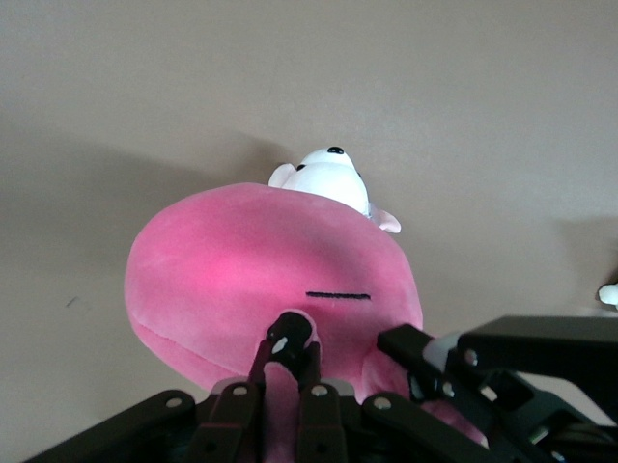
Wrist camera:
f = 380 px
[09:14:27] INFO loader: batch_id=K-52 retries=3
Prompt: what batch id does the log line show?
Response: K-52

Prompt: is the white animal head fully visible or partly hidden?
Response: it's partly hidden behind the pink plush.

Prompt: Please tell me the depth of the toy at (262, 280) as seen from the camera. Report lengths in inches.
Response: Relative to the camera, the toy at (262, 280) sits at a depth of 7.4 inches.

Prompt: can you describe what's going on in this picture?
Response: a soft pink plush with a short dark line stitched on it sits in front of black gripper parts. a white toy animal head with pinkish ears pokes out from behind it, against a plain beige-grey background. a bit of something white also shows at the right edge.

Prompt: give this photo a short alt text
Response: pink plush near a black robot gripper

